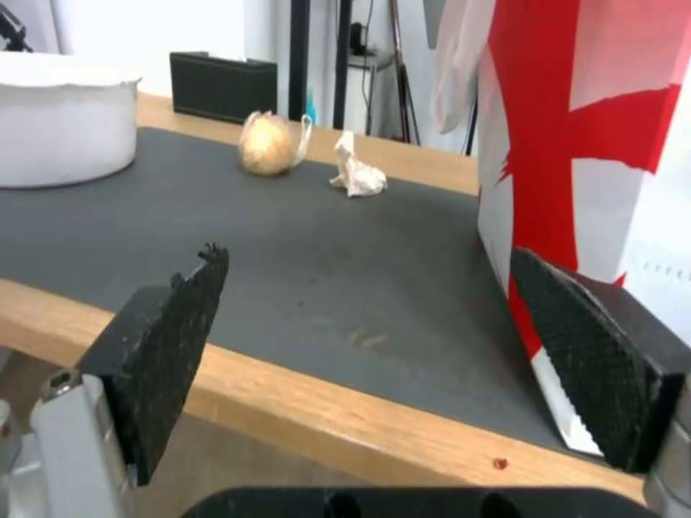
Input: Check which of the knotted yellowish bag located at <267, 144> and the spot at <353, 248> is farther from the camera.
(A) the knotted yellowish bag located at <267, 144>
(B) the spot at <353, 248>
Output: A
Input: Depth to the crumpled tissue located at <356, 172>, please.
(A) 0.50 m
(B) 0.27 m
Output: A
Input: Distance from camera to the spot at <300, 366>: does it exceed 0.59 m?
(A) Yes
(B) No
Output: B
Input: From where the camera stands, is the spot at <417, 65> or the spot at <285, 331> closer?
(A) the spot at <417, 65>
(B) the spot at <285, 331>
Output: B
